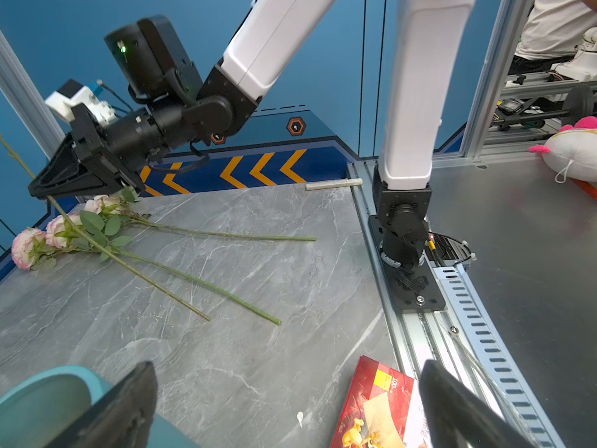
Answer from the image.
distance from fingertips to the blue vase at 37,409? 159 millimeters.
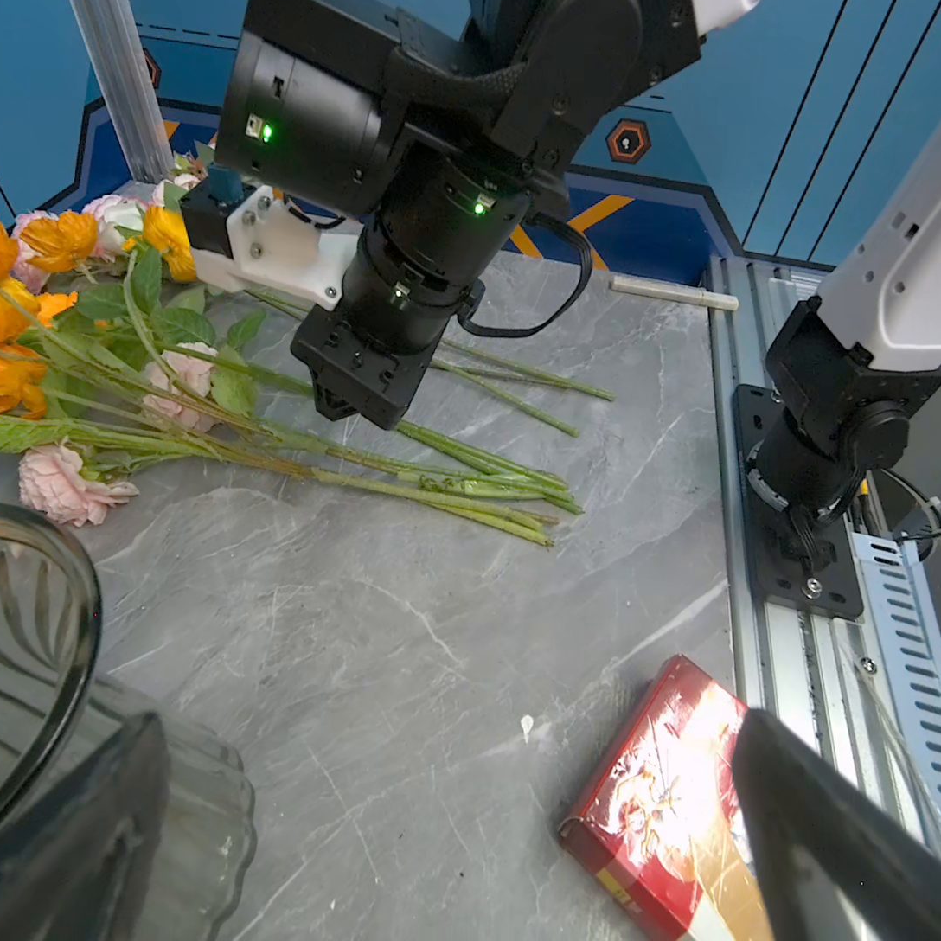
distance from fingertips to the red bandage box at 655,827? 241 millimeters.
